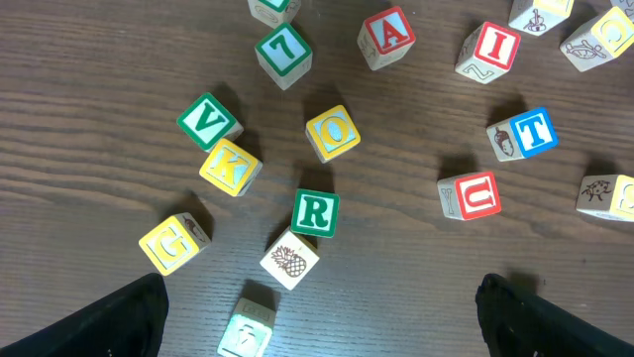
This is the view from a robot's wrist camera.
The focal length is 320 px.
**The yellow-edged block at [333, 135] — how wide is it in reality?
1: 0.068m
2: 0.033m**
2: 0.033m

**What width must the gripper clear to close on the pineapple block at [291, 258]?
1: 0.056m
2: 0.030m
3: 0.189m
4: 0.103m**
2: 0.030m

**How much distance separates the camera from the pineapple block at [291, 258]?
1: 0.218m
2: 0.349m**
1: 0.218m

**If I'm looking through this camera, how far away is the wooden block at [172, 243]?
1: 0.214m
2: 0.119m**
1: 0.214m

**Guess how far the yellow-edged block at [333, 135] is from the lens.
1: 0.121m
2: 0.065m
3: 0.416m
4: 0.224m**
4: 0.224m

